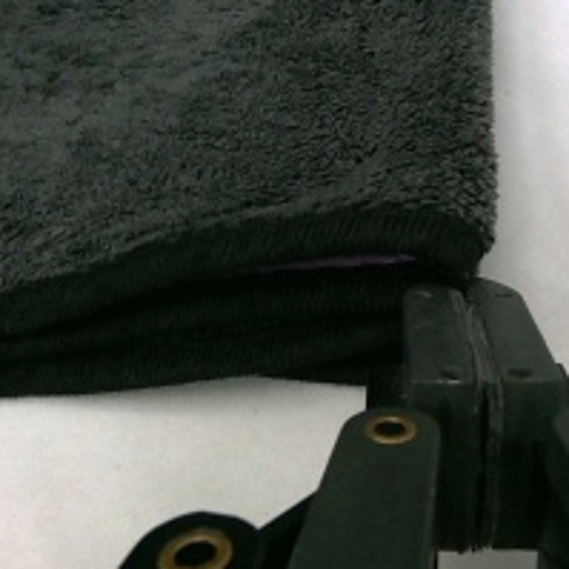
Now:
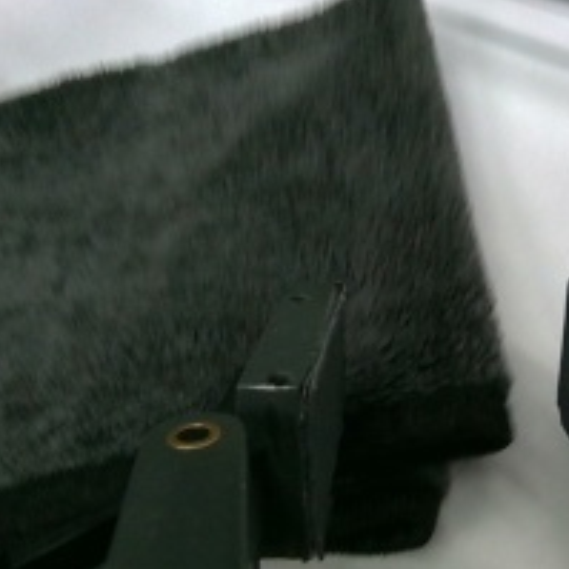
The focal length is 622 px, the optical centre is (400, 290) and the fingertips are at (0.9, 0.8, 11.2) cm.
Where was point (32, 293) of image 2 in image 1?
[49, 128]
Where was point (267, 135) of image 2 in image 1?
out of view
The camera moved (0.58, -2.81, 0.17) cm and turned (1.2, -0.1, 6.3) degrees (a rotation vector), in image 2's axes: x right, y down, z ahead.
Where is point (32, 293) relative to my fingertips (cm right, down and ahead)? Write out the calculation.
Same point in image 1: (49, 128)
Lens distortion: small
With the camera's turn undone = (49, 128) rotated by (-1.2, 0.1, -6.3) degrees = (37, 181)
Parallax in y = 181 − 293 = -112 px
Pixels from centre = 181 − 290 = -109 px
Depth = (focal length × move down − pixels from centre × move ahead) / parallax = (622 × (-2.81) − (-109) × 0.17) / (-112) = (-1747.82 − (-18.53)) / (-112) = -1729.29 / (-112) = 15.4 cm
Right of the camera = (x − centre x) × depth / focal length = (32 − 400) × 15.4 / 622 = -9.1 cm
Down from the camera = (y − centre y) × depth / focal length = (293 − 290) × 15.4 / 622 = 0.1 cm
From the fingertips = (right, down, depth) − fingertips = (-9.1, 0.1, 15.4) − (0.9, 0.8, 11.2) = (-10.0, -0.7, 4.2) cm
Between the fingers? no
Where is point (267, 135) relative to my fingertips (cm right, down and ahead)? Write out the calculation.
Same point in image 1: out of view, so can't triangulate
Depth by eye ≈ 16.8 cm
Right of the camera = (x − centre x) × depth / focal length = (267 − 400) × 16.8 / 622 = -3.6 cm
Down from the camera = (y − centre y) × depth / focal length = (135 − 290) × 16.8 / 622 = -4.2 cm
From the fingertips = (right, down, depth) − fingertips = (-3.6, -4.2, 16.8) − (0.9, 0.8, 11.2) = (-4.5, -5.0, 5.6) cm
Between the fingers? no
